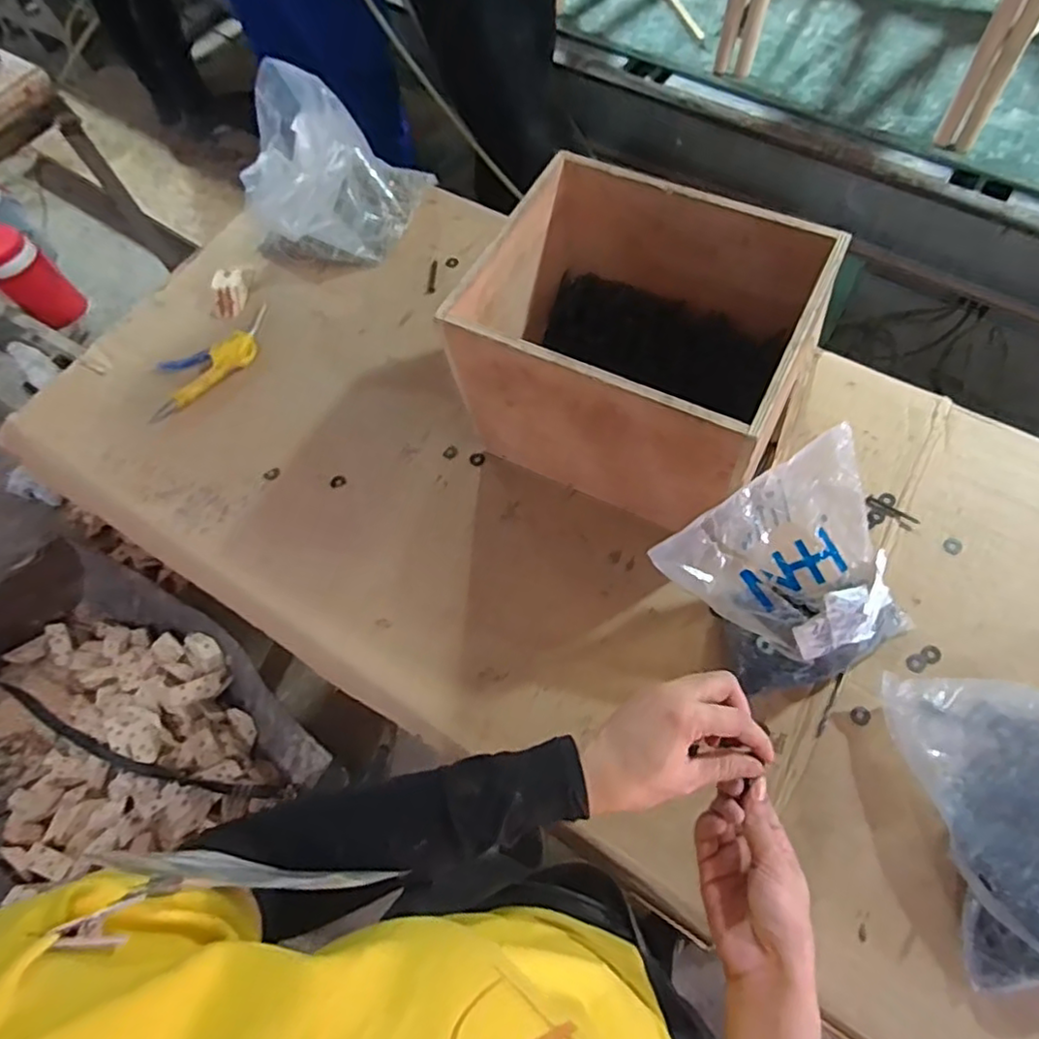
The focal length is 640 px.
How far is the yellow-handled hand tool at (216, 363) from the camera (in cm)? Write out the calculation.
Opposite edges: (264, 306), (153, 420)
Real size parallel to the image plane ≈ 21.3 cm
Apparent size = √((264 - 153)² + (420 - 306)²) = 159 px
Depth = focal length · real size / apparent size = 640 · 21.3 / 159 = 85.7 cm
